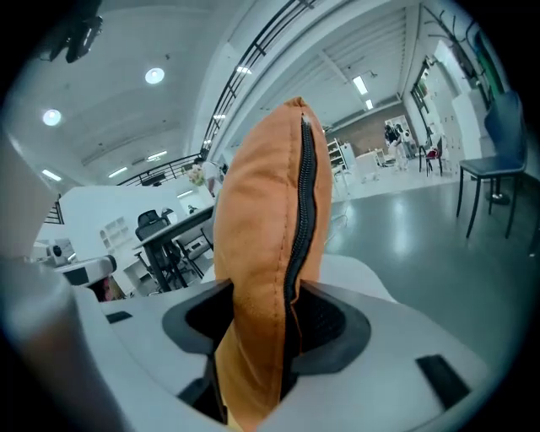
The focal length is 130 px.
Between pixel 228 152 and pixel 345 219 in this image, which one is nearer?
pixel 345 219

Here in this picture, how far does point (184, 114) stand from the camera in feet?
13.797

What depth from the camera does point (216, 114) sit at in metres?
3.220

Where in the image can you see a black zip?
(304,193)

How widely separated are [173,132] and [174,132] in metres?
0.053

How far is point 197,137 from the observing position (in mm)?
5598

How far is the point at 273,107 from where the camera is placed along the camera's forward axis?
2702 millimetres

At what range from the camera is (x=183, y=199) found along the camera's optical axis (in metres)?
5.338

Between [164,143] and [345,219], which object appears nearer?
[345,219]

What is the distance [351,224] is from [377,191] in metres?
2.136

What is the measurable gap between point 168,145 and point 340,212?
343.76 inches

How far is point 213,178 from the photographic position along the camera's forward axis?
192.4 centimetres

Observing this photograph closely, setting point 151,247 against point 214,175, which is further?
point 214,175

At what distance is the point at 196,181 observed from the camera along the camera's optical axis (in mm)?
803

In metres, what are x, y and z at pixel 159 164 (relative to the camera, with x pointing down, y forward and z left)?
(-3.493, 6.501, 6.979)

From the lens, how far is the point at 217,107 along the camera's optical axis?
3.001 metres

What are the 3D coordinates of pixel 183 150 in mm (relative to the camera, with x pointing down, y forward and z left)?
(-4226, 6651, 5260)

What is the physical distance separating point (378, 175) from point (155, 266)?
5154 millimetres
